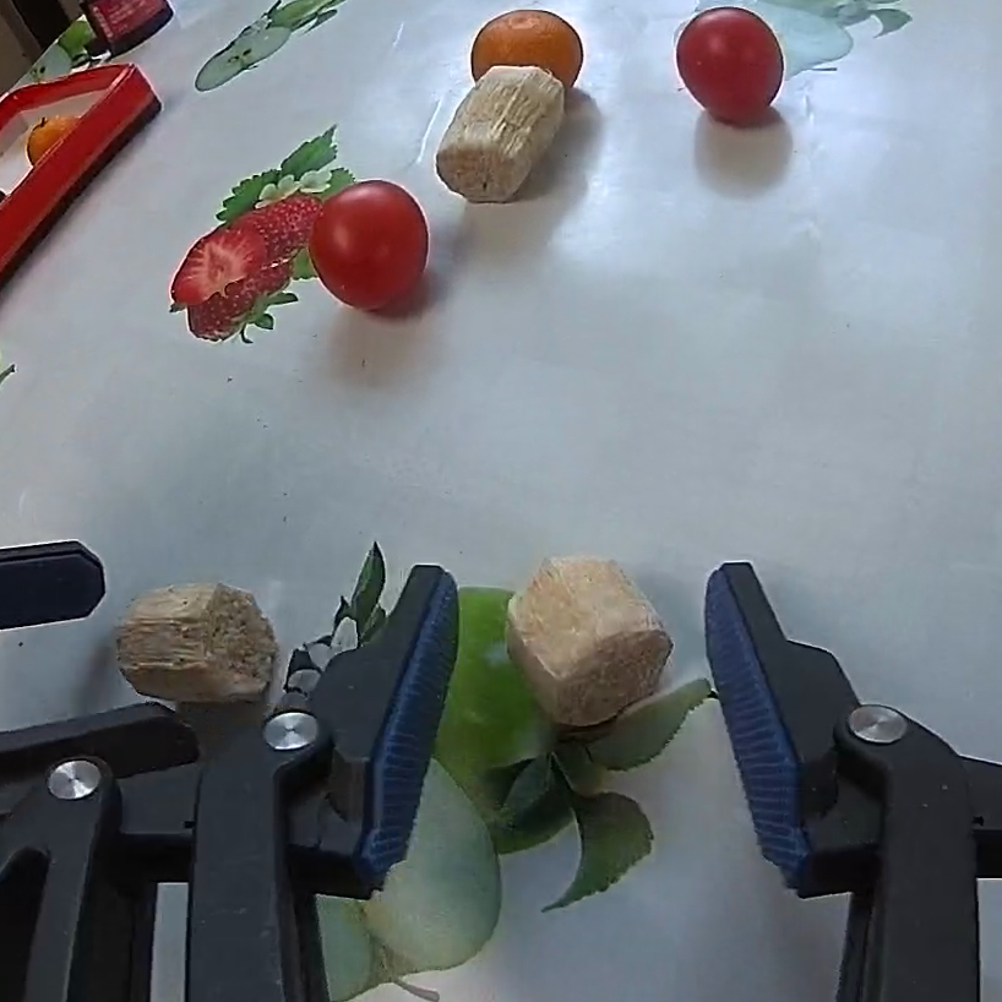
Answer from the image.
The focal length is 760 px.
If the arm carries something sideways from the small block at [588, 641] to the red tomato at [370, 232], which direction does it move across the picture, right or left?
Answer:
Left.
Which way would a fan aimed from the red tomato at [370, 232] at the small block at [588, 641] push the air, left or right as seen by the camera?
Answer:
Right.
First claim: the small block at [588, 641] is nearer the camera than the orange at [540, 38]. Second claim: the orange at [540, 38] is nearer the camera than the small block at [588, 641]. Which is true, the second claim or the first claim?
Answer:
The first claim.
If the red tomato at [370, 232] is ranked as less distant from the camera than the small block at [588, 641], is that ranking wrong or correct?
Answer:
Wrong.
